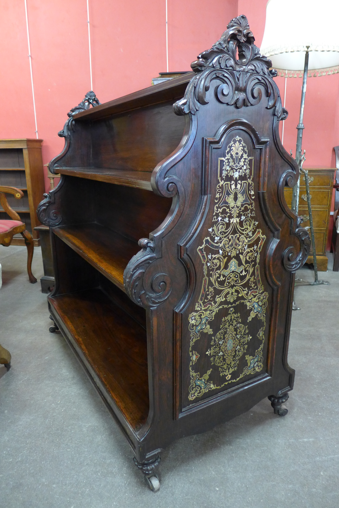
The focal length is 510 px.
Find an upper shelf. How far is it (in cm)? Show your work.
Location: (139, 99)
Edge pixels: (75, 119), (194, 74)
Size in the image = √((194 - 75)² + (119 - 74)²) = 127 px
True size ≈ 42.6 cm
Depth = focal length · true size / size in the image = 510 · 42.6 / 127 = 171.1 cm
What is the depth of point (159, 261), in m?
1.41
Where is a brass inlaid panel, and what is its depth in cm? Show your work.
Location: (229, 280)
Edge pixels: (223, 386), (239, 138)
Size in the image = √((239 - 223)² + (386 - 138)²) = 249 px
True size ≈ 76.8 cm
Depth = focal length · true size / size in the image = 510 · 76.8 / 249 = 157.3 cm
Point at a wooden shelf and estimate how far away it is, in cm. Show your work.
Location: (109, 348)
Edge pixels: (77, 292), (148, 414)
Size in the image = √((148 - 77)² + (414 - 292)²) = 141 px
True size ≈ 54.8 cm
Depth = focal length · true size / size in the image = 510 · 54.8 / 141 = 198.2 cm
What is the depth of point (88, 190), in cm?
246.4
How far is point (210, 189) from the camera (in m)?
1.44
